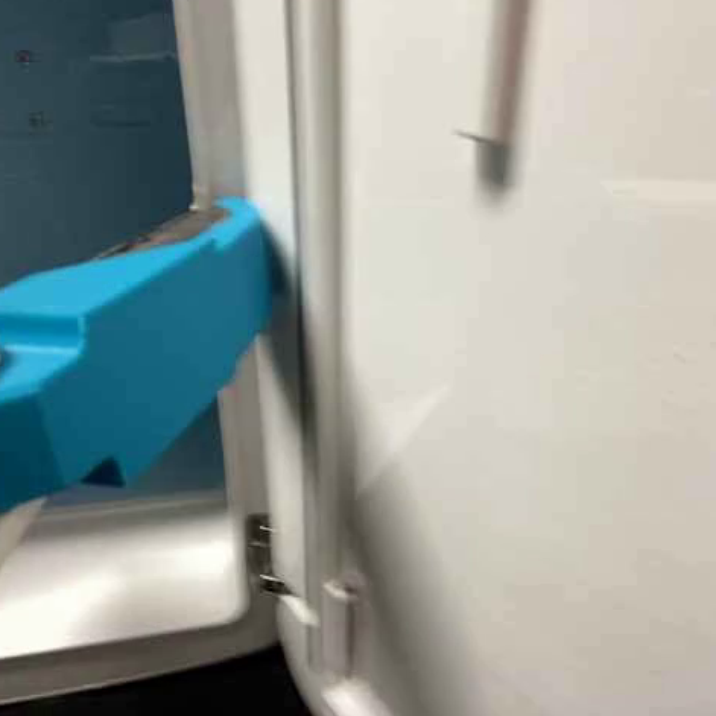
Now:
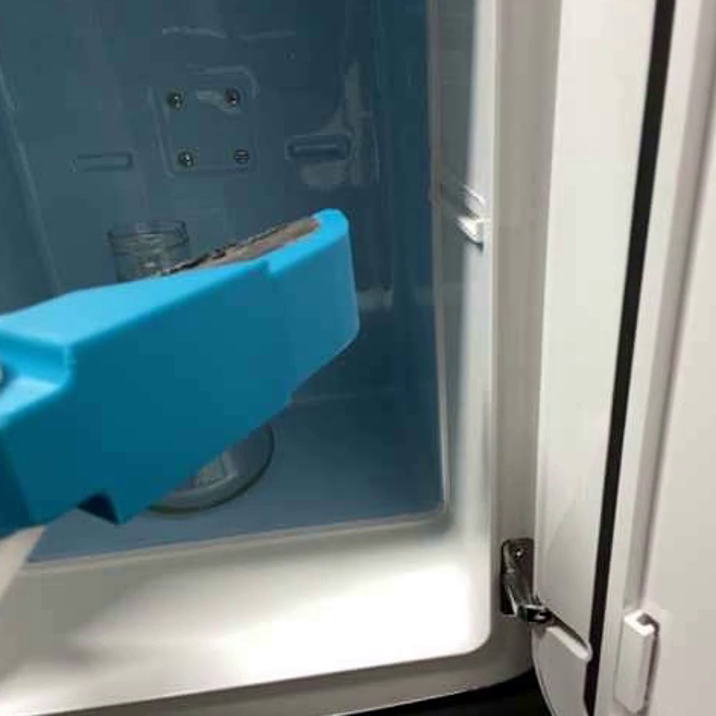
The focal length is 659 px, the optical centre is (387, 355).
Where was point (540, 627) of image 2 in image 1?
[274, 595]
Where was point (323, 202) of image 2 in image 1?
[133, 176]
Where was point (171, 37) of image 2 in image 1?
out of view
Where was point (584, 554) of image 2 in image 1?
[297, 525]
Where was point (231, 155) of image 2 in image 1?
[26, 119]
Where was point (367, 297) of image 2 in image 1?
hidden
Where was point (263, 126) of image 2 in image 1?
[61, 91]
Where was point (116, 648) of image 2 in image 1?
out of view
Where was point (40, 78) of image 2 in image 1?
out of view
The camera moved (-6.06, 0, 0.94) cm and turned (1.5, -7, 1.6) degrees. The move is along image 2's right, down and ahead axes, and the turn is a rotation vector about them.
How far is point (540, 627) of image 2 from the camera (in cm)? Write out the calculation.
Match in image 1: (274, 595)
Lens distortion: small
Without the rotation = (274, 595) rotated by (-1.5, 7, -1.6) degrees = (362, 613)
Parallax in x = 362 - 540 = -178 px
Pixels from centre = 362 - 387 = -25 px
Depth = (focal length · move right - pixels from centre · move ahead) / parallax = (659 · (-6.06) - (-25) · 0.94) / (-178) = (-3993.54 - (-23.5)) / (-178) = -3970.04 / (-178) = 22.3 cm
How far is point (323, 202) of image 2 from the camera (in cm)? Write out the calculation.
Match in image 1: (133, 176)
Lens distortion: small
Without the rotation = (133, 176) rotated by (-1.5, 7, -1.6) degrees = (219, 207)
Parallax in x = 219 - 323 = -104 px
Pixels from centre = 219 - 387 = -168 px
Depth = (focal length · move right - pixels from centre · move ahead) / parallax = (659 · (-6.06) - (-168) · 0.94) / (-104) = (-3993.54 - (-157.92)) / (-104) = -3835.62 / (-104) = 36.9 cm
